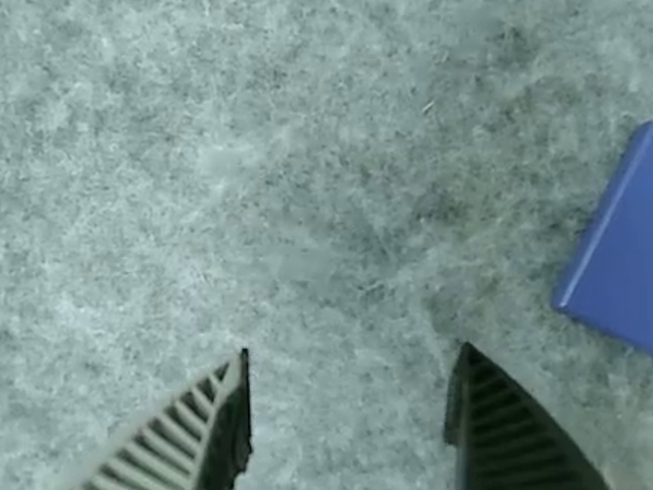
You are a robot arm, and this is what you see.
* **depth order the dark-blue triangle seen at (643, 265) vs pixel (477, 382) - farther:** The dark-blue triangle seen at (643, 265).
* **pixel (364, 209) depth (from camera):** 16.6 cm.
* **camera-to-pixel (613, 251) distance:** 16.0 cm.
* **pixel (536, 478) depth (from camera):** 9.5 cm.
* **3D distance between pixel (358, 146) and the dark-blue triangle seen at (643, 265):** 7.1 cm.
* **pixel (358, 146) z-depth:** 16.5 cm.
